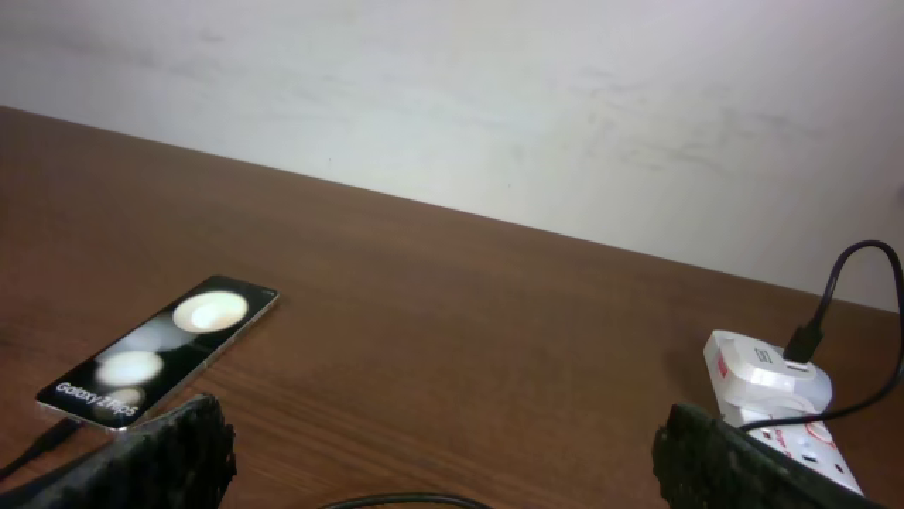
### gripper has to go left to reach the phone at (108, 393)?
yes

### Should the hand be moved left or right to match up with the white power strip at (767, 388)?
right

### please estimate depth for the white power strip at (767, 388)
31.4 cm

